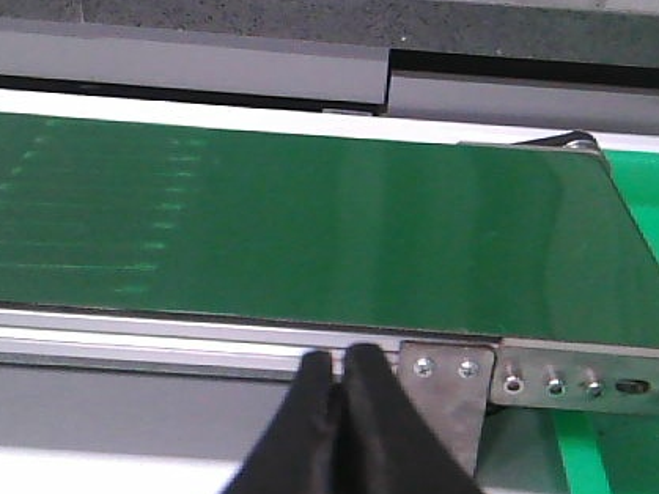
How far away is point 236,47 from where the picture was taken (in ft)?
1.858

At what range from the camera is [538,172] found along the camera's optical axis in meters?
0.380

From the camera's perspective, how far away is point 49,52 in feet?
1.886

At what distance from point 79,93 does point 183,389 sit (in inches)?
13.28

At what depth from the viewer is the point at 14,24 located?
1.846ft

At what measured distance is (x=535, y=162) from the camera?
38.7 centimetres

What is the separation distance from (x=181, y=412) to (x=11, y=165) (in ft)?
0.448

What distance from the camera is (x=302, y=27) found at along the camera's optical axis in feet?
1.776

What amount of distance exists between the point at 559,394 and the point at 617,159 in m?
0.252

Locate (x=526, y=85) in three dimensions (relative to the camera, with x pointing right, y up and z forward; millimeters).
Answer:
(148, 121, 577)

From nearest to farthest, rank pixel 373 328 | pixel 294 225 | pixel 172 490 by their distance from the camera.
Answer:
pixel 373 328 < pixel 172 490 < pixel 294 225

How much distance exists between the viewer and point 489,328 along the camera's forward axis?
0.279 metres

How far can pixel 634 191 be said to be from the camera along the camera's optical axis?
19.14 inches

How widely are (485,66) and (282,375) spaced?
0.365 m

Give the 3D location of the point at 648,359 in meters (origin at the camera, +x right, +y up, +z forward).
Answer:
(0.110, -0.039, 0.271)

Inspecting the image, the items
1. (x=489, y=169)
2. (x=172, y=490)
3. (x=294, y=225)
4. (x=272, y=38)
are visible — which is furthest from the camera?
(x=272, y=38)

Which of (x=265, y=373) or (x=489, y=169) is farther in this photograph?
(x=489, y=169)

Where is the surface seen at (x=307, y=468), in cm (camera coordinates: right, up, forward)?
(-0.2, -2.3, 8.2)

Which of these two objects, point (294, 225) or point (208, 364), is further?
point (294, 225)

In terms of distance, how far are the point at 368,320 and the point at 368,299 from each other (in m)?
0.012

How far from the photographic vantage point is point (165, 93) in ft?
1.947

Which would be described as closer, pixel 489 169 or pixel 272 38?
pixel 489 169
